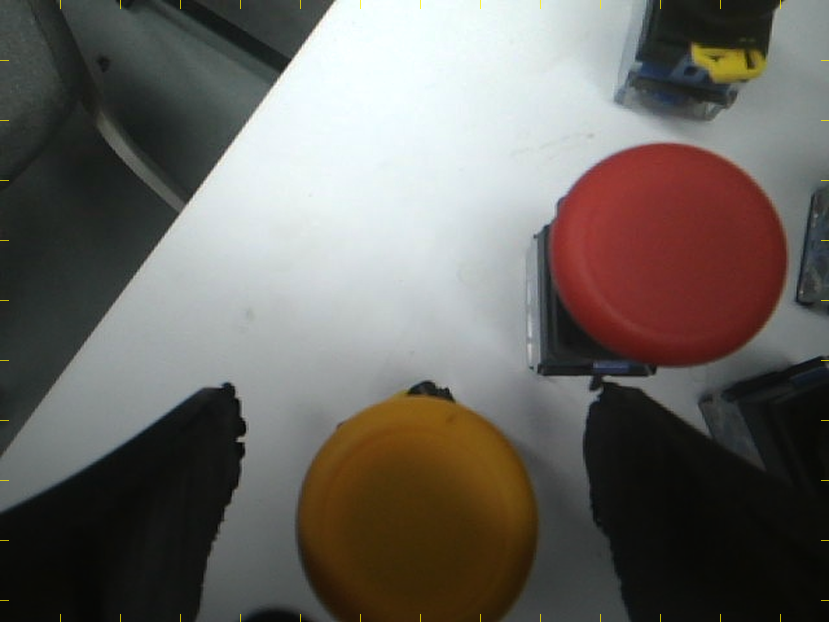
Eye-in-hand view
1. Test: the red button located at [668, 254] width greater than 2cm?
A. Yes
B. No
A
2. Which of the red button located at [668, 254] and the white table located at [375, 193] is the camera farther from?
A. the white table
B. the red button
A
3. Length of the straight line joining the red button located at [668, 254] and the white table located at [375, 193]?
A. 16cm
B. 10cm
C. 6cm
B
